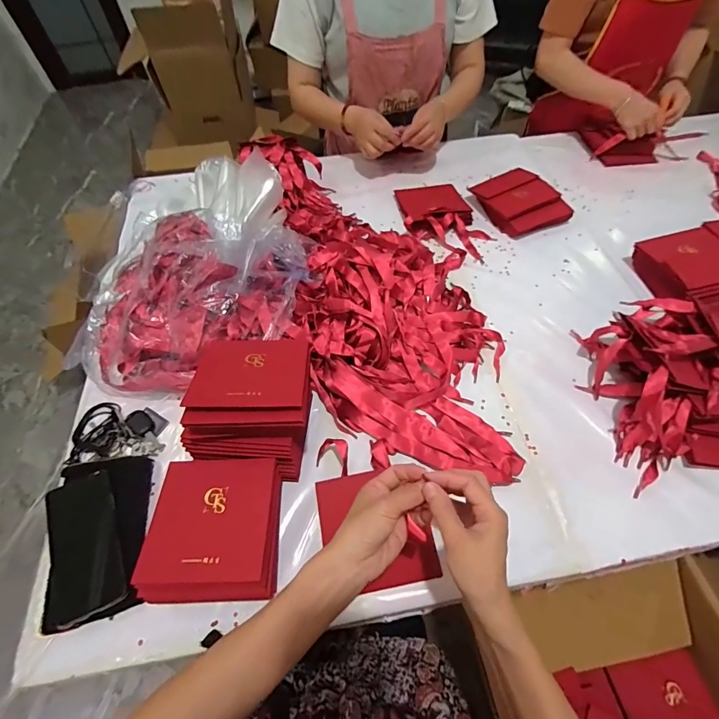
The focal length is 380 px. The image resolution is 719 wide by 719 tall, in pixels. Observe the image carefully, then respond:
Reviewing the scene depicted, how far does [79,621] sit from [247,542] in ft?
0.705

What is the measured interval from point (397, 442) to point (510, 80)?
7.045 feet

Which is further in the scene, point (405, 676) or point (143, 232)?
point (143, 232)

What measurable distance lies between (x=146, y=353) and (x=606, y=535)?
2.287ft

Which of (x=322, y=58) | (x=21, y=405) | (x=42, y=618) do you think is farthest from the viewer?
(x=21, y=405)

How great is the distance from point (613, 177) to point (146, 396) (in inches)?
43.23

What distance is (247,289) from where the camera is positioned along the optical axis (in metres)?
0.593

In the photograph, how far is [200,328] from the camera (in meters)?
0.584

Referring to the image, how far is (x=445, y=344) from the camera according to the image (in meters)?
0.621

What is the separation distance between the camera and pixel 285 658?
0.324 metres

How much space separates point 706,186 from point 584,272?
0.452m

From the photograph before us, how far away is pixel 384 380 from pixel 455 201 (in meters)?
0.466

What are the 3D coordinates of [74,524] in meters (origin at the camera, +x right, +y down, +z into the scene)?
(-0.370, 0.215, 0.499)

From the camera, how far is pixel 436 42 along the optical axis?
2.705 feet

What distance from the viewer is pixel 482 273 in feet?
2.448

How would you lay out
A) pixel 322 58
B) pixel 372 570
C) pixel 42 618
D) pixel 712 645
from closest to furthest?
pixel 372 570
pixel 42 618
pixel 712 645
pixel 322 58

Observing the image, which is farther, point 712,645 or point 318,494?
point 712,645

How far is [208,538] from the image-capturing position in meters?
0.442

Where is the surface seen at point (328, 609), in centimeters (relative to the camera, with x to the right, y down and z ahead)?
(-2.8, 22.1, 34.0)

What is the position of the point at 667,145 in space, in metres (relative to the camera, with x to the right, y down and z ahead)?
(0.765, -0.532, 0.953)

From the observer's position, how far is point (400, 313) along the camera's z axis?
25.15 inches

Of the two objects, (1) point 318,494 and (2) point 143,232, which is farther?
(2) point 143,232

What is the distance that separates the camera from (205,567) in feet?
1.390
